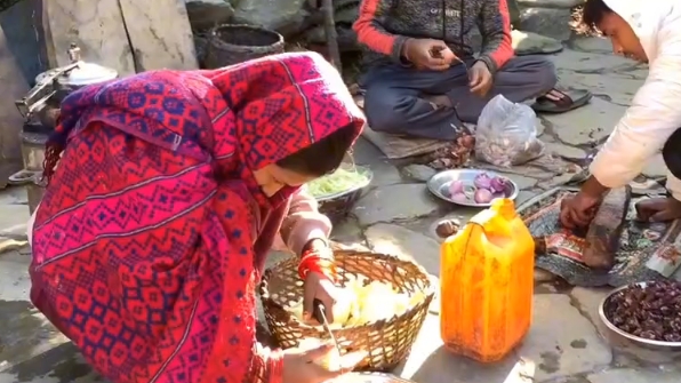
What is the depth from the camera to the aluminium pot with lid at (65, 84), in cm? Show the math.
Edges: (24, 119), (109, 67)
Actual size parallel to the image plane ~ 31.7 cm
Size in pixels = sqrt((109 - 24)**2 + (119 - 67)**2) = 100 px
Focal length ~ 890 px
Distance = focal length * actual size / size in pixels = 890 * 31.7 / 100 = 282.1 cm
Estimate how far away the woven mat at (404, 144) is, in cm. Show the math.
Edges: (364, 130), (448, 145)
Actual size parallel to the image plane ~ 39.6 cm
Size in pixels = sqrt((448 - 364)**2 + (145 - 130)**2) = 85 px
Distance = focal length * actual size / size in pixels = 890 * 39.6 / 85 = 414.6 cm
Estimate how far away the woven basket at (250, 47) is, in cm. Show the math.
Edges: (205, 55), (283, 37)
Actual size parallel to the image plane ~ 38.8 cm
Size in pixels = sqrt((283 - 205)**2 + (55 - 37)**2) = 80 px
Distance = focal length * actual size / size in pixels = 890 * 38.8 / 80 = 431.6 cm
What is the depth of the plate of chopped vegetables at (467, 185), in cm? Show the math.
Edges: (426, 184), (518, 191)
Actual size parallel to the image plane ~ 36.9 cm
Size in pixels = sqrt((518 - 426)**2 + (191 - 184)**2) = 92 px
Distance = focal length * actual size / size in pixels = 890 * 36.9 / 92 = 357.0 cm
